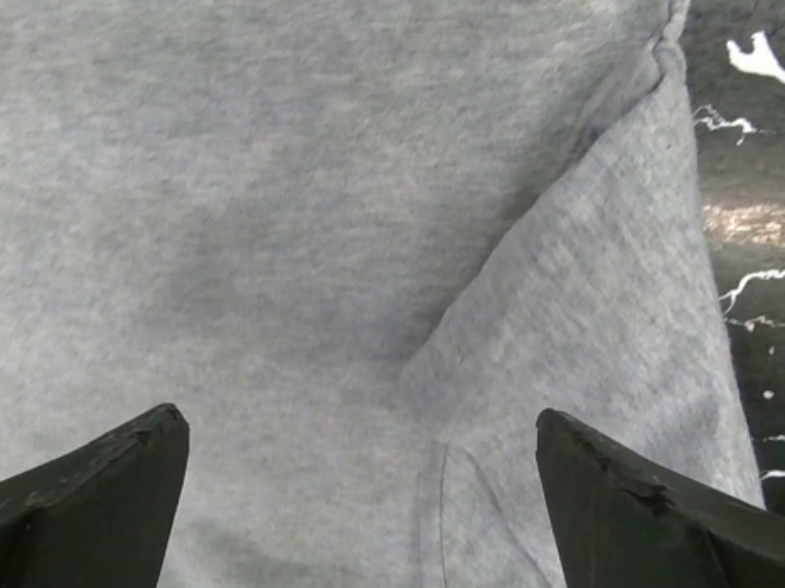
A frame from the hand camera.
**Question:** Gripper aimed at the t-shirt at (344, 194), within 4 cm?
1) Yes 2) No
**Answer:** 1

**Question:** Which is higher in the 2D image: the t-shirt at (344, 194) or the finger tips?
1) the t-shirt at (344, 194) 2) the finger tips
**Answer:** 1

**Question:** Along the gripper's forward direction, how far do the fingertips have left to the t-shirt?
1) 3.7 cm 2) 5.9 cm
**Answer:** 2

